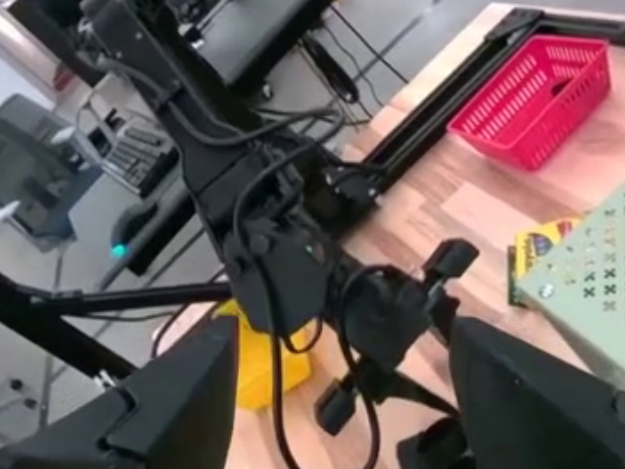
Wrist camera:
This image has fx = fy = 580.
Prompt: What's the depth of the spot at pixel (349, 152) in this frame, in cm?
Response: roughly 91.5 cm

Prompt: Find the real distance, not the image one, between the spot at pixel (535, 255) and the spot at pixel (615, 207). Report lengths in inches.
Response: roughly 6.4 in

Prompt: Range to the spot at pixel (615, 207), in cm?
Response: roughly 37.0 cm

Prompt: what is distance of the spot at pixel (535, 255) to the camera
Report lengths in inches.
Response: roughly 20.8 in

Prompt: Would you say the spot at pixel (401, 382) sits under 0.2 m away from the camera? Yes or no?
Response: no

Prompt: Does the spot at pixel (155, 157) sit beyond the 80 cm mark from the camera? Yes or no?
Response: yes

